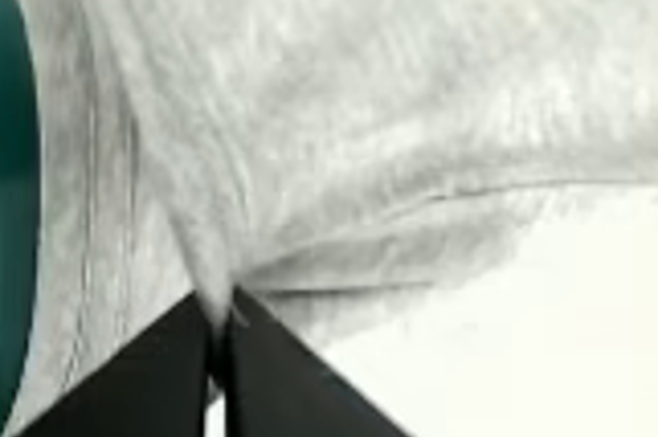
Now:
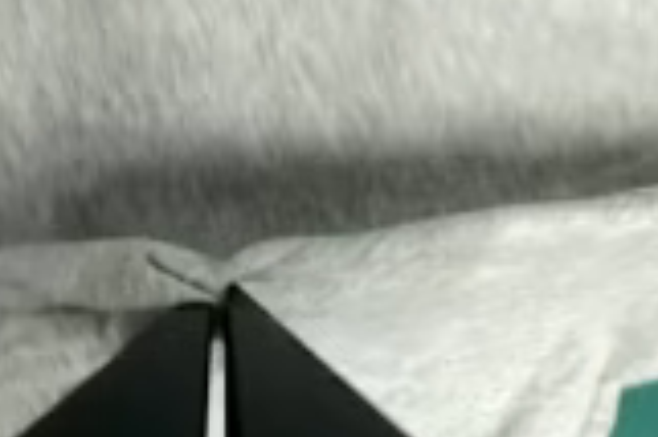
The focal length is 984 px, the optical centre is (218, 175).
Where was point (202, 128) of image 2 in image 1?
out of view
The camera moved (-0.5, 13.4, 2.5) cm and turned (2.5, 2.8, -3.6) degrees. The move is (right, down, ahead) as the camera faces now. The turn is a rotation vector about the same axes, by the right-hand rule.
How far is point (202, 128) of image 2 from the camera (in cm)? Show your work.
Same point in image 1: out of view, so can't triangulate
Estimated depth ≈ 16.4 cm
